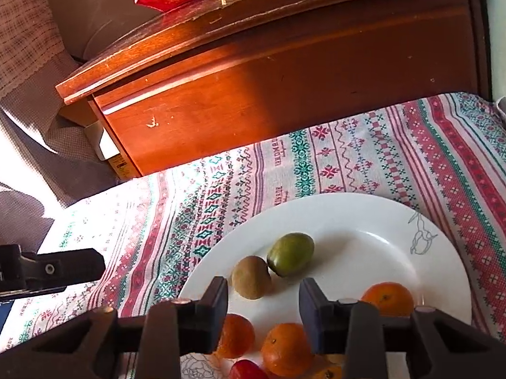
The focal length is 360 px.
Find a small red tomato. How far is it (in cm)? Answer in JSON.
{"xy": [248, 372], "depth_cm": 19.2}
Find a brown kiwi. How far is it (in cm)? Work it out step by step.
Pixel: (252, 276)
Edges: (240, 260), (261, 297)
Size in the image = √((261 − 240)² + (297 − 260)²) = 43 px
Real size ≈ 3.0 cm
Distance from the camera = focal length × real size ÷ size in the image = 360 × 3.0 ÷ 43 = 25.1 cm
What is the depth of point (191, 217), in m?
0.355
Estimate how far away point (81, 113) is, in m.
0.597
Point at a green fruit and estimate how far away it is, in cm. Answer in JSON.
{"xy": [291, 254], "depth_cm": 24.2}
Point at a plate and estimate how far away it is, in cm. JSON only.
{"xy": [446, 263], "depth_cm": 20.2}
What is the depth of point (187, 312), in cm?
9.6
